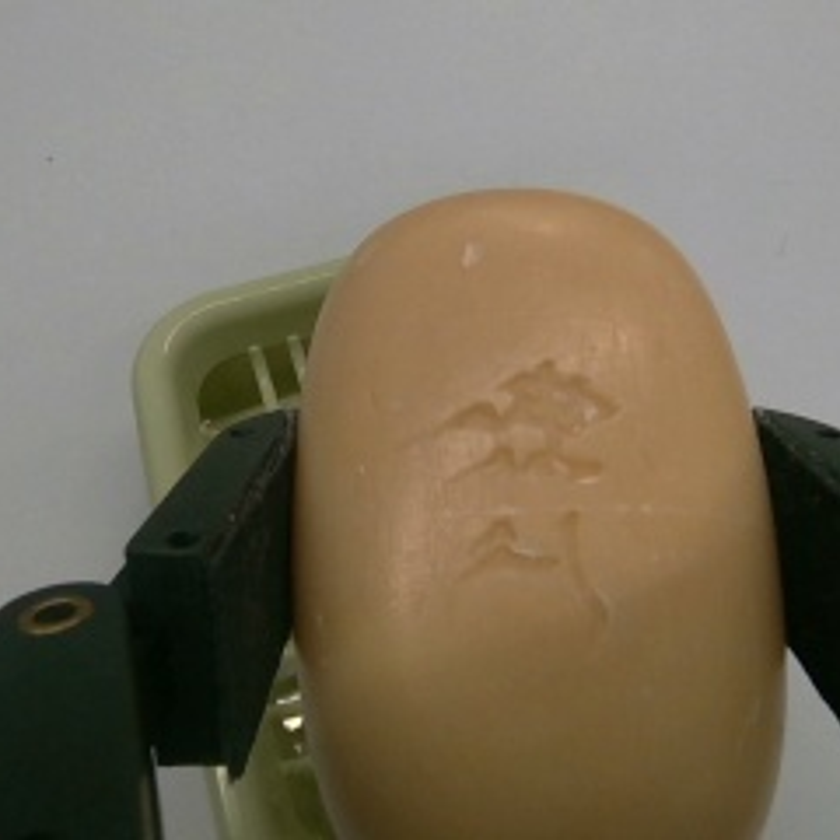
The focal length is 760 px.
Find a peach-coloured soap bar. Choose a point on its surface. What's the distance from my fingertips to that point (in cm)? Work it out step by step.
Where the fingertips would meet: pixel (509, 471), depth: about 11.4 cm
Peach-coloured soap bar: pixel (540, 635), depth: about 7.1 cm
Forward = object depth - fingertip depth = 7.1 - 11.4 = -4.3 cm
Right of the fingertips: about -0.1 cm
Down from the fingertips: about 1.3 cm
Straight-line distance = sqrt(forward^2 + right^2 + down^2) = sqrt((-4.3)^2 + (-0.1)^2 + 1.3^2) = 4.5 cm
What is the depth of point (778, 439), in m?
0.088
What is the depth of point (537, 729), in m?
0.070
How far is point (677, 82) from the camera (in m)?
0.245
